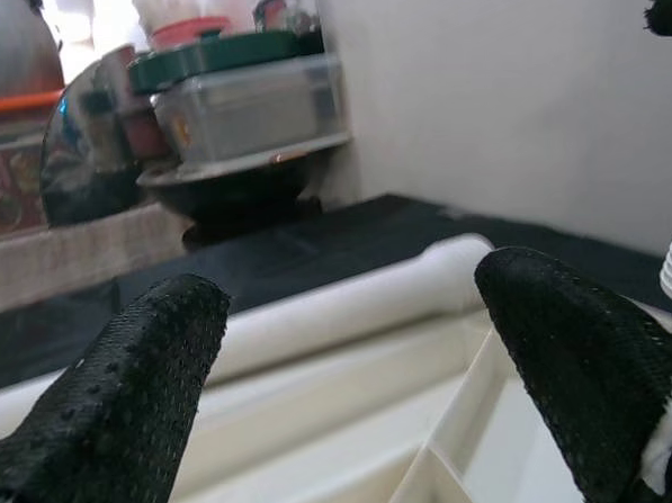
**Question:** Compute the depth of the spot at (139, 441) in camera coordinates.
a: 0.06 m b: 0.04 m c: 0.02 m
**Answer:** a

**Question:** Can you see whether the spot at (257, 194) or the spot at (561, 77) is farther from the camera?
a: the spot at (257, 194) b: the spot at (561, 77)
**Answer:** a

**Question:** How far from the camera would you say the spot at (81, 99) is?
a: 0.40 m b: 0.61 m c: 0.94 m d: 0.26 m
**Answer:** c

